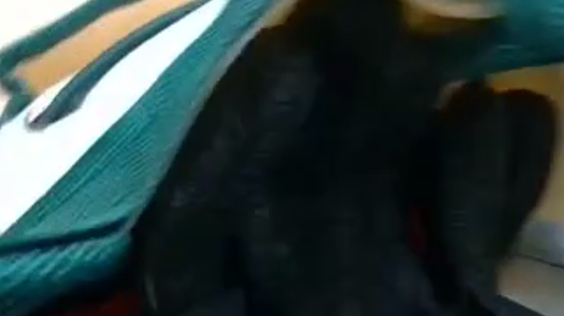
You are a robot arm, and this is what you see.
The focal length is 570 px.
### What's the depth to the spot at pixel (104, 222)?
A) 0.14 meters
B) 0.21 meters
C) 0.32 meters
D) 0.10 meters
D

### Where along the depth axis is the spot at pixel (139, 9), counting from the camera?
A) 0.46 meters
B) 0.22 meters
B

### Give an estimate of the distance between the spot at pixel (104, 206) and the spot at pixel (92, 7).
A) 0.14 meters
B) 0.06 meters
A

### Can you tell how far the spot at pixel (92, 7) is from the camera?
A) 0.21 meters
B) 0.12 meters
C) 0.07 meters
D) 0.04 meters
A

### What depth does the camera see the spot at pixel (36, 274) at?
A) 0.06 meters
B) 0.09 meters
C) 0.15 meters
B

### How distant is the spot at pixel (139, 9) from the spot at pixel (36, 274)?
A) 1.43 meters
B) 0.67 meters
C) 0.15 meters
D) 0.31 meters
C

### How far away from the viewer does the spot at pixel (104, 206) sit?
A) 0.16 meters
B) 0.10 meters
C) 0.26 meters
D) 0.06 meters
B

